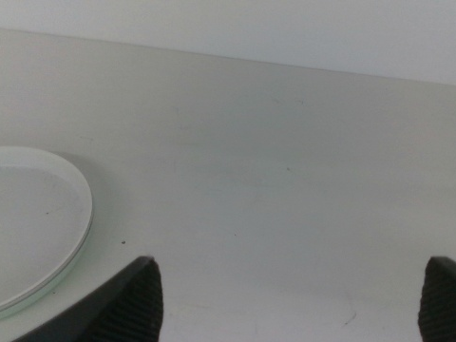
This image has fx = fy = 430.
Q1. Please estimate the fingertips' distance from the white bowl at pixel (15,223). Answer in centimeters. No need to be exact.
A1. 37

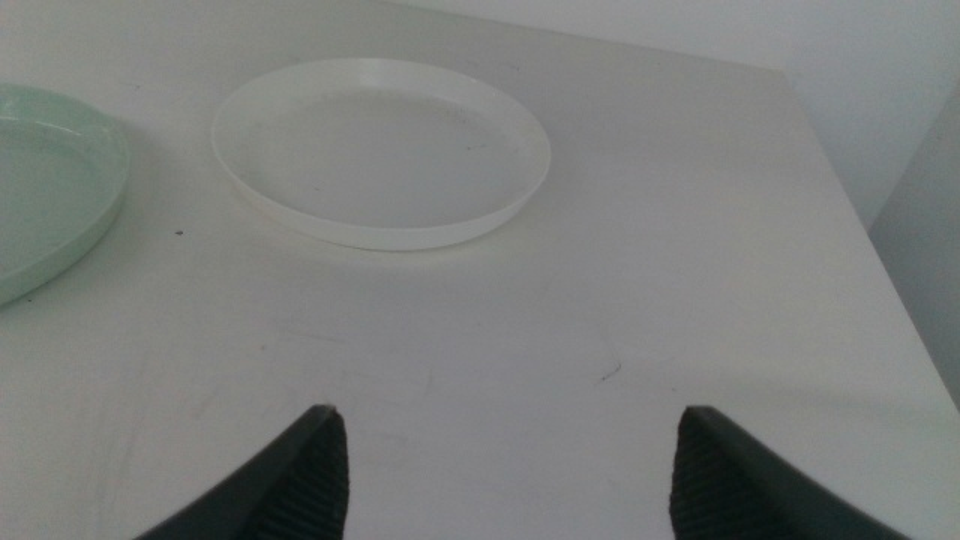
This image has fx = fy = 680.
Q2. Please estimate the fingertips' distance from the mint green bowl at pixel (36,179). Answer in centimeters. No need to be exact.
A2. 33

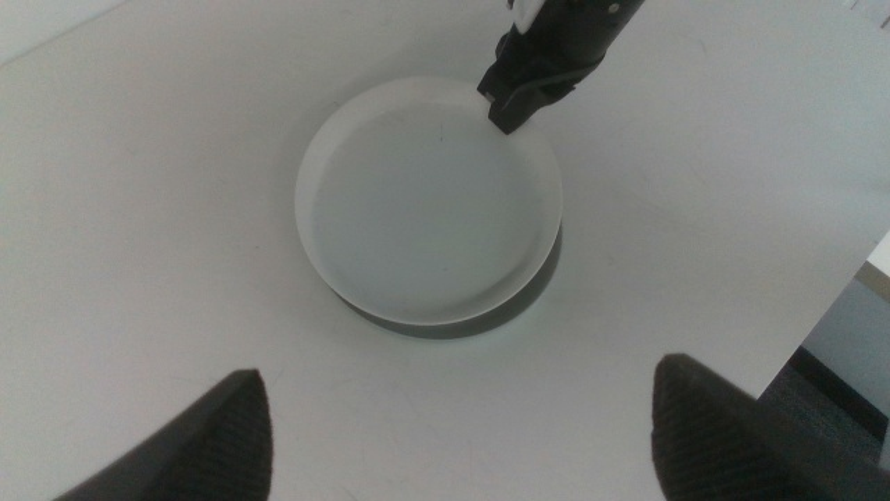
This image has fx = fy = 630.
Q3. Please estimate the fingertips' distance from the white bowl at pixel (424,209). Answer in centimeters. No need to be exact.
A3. 39

